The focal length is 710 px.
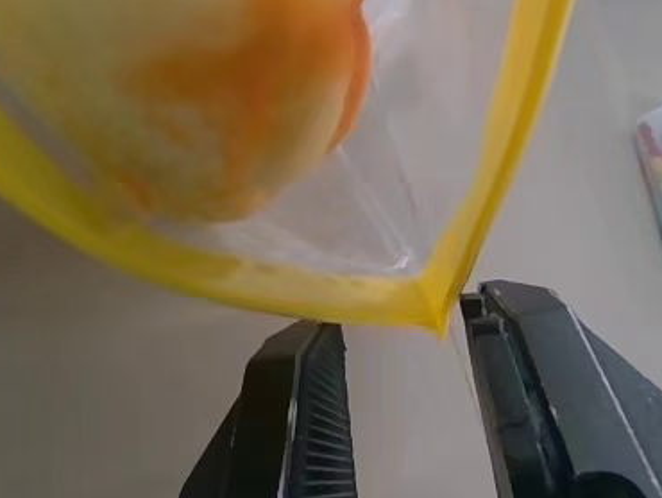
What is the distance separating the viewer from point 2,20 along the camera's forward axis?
0.214 feet

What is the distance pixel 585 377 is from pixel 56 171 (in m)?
0.057

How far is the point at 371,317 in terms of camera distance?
0.088 m

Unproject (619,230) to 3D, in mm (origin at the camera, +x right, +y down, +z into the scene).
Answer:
(124, -8, 299)

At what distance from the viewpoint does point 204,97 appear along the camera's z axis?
71mm

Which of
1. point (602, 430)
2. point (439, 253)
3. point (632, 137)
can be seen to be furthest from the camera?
point (632, 137)

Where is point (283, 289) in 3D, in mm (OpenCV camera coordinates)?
(-5, 5, 83)

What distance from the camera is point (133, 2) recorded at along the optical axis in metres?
0.071

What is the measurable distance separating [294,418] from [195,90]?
0.035 m

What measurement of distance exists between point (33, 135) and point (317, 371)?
0.129ft

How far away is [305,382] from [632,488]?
0.113ft

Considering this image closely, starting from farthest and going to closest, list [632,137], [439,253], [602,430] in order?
1. [632,137]
2. [439,253]
3. [602,430]

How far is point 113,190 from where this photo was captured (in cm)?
7.4

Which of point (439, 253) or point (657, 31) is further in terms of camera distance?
point (657, 31)

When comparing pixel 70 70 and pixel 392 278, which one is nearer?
pixel 70 70

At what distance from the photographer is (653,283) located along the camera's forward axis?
31.2 cm

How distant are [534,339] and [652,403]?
1.3cm

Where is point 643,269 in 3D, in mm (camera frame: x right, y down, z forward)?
(138, 9, 308)

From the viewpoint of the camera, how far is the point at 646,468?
0.060 meters

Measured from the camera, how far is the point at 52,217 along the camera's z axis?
0.071 metres

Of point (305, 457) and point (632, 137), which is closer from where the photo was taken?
point (305, 457)

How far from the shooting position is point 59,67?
0.068m
